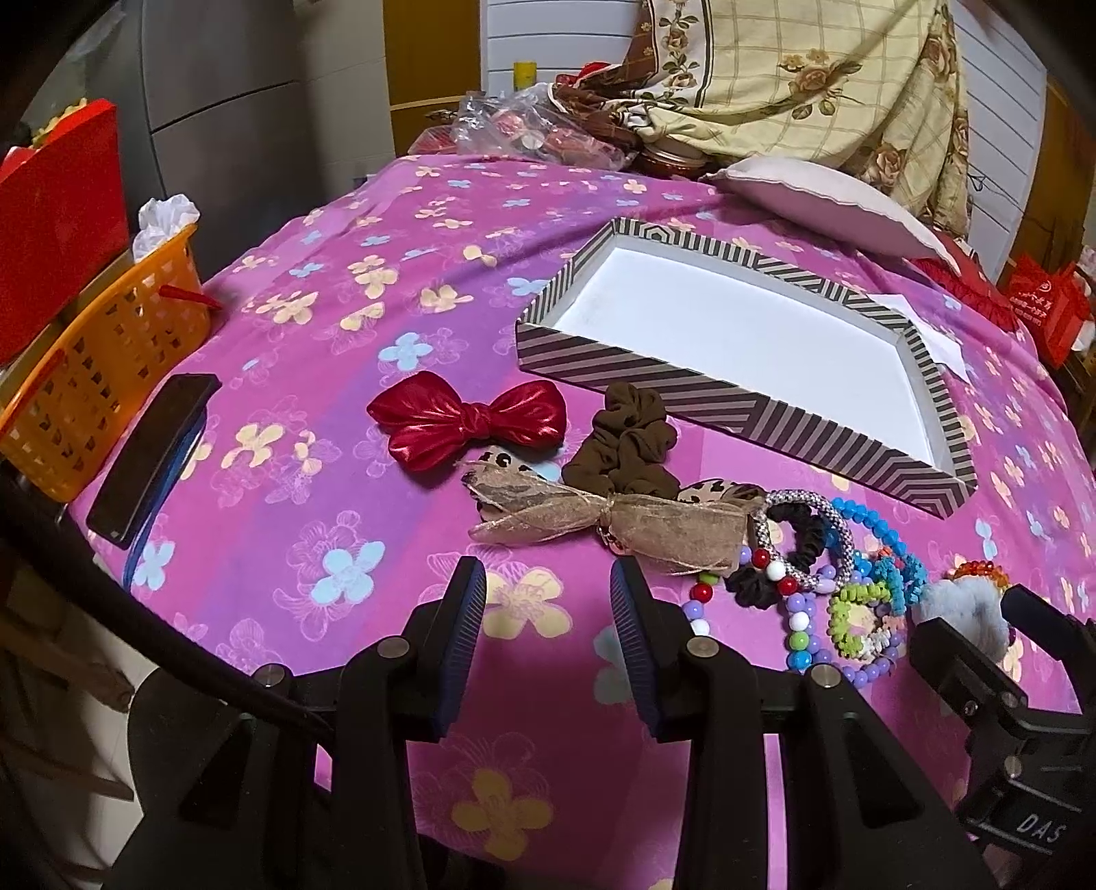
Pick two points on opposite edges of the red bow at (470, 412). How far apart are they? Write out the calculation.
True span ≈ 9.9 cm
Opposite edges: (387, 427), (561, 396)
Span in the image = √((561 − 387)² + (427 − 396)²) = 177 px
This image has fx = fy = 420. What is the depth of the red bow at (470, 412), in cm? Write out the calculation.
Depth = focal length × true span ÷ span in the image = 420 × 9.9 ÷ 177 = 23.5 cm
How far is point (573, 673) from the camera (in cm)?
15.6
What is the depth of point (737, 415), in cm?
22.1
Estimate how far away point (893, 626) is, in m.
0.148
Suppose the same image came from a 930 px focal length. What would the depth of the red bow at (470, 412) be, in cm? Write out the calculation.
Depth = focal length × true span ÷ span in the image = 930 × 9.9 ÷ 177 = 52.0 cm
